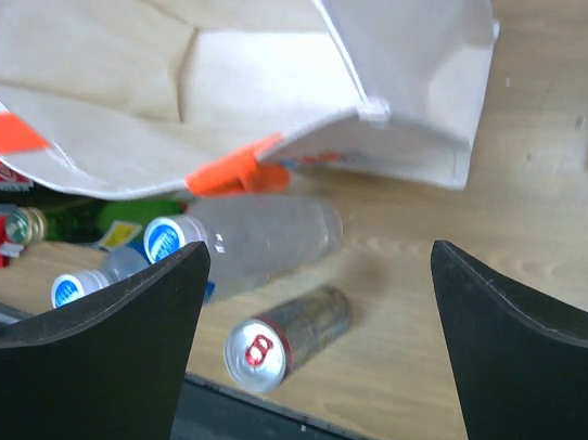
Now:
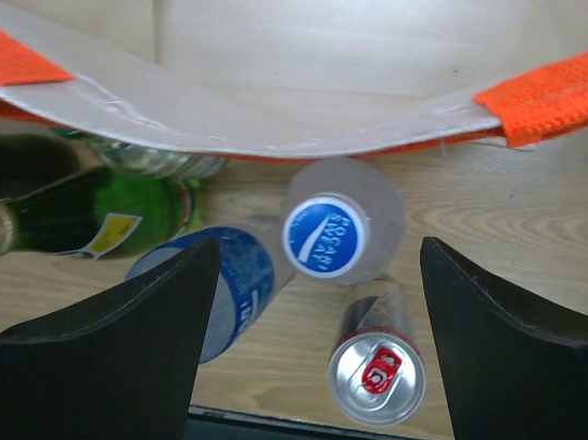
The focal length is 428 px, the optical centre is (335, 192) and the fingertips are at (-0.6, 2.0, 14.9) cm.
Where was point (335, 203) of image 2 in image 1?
[171, 224]
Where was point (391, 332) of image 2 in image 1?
[269, 323]
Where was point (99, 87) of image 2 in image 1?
[60, 149]
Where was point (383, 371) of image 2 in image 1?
[260, 351]
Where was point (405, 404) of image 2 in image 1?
[272, 379]
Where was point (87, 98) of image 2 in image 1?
[55, 158]
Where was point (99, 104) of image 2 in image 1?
[61, 162]
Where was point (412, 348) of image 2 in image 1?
[280, 339]
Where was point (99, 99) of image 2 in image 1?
[61, 158]
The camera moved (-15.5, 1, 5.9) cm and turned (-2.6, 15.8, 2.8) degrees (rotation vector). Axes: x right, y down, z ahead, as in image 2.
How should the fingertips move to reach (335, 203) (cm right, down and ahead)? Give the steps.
In image 1: (171, 224)
Lens distortion: small
With the camera's turn undone = (171, 224) rotated by (2.6, -15.8, -2.8) degrees = (18, 221)
Shift in x = 18 - 335 = -317 px
Pixels from centre = 18 - 335 = -317 px
Depth = (focal length · move right - pixels from centre · move ahead) / shift = (428 · (-15.5) - (-317) · 5.9) / (-317) = (-6634 - (-1870.3)) / (-317) = -4763.7 / (-317) = 15.0 cm
Right of the camera = (x - centre x) · depth / focal length = (335 - 335) · 15.0 / 428 = 0.0 cm
Down from the camera = (y - centre y) · depth / focal length = (203 - 192) · 15.0 / 428 = 0.4 cm
Offset = (right, down, depth) - fingertips = (0.0, 0.4, 15.0) - (-0.6, 2.0, 14.9) = (0.6, -1.6, 0.1) cm
Between the fingers? maybe
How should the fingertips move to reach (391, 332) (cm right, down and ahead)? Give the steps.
In image 1: (269, 323)
Lens distortion: small
With the camera's turn undone = (269, 323) rotated by (2.6, -15.8, -2.8) degrees = (148, 318)
Shift in x = 148 - 391 = -243 px
Pixels from centre = 148 - 335 = -187 px
Depth = (focal length · move right - pixels from centre · move ahead) / shift = (428 · (-15.5) - (-187) · 5.9) / (-243) = (-6634 - (-1103.3)) / (-243) = -5530.7 / (-243) = 22.8 cm
Right of the camera = (x - centre x) · depth / focal length = (391 - 335) · 22.8 / 428 = 3.0 cm
Down from the camera = (y - centre y) · depth / focal length = (332 - 192) · 22.8 / 428 = 7.5 cm
Offset = (right, down, depth) - fingertips = (3.0, 7.5, 22.8) - (-0.6, 2.0, 14.9) = (3.6, 5.5, 7.9) cm
Between the fingers? no
